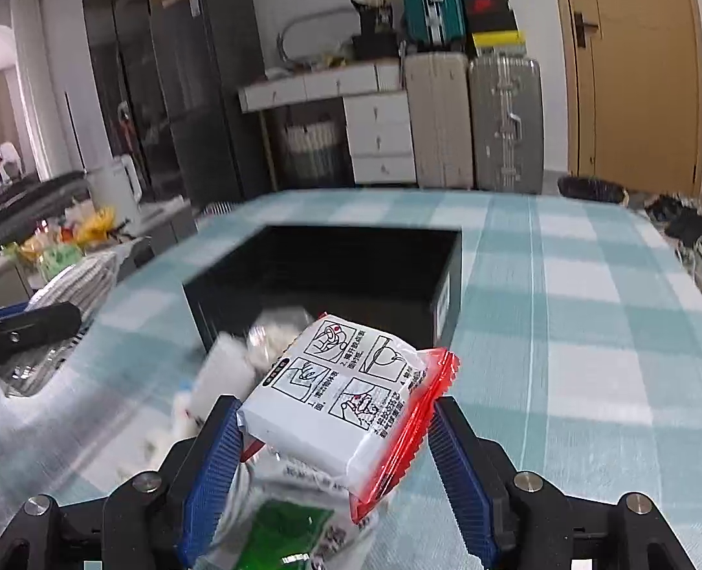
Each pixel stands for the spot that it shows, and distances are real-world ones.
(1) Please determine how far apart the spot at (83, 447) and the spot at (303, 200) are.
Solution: 0.53 m
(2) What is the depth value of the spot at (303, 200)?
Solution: 0.67 m
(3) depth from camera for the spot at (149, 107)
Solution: 2.38 m
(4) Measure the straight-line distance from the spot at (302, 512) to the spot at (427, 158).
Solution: 1.92 m
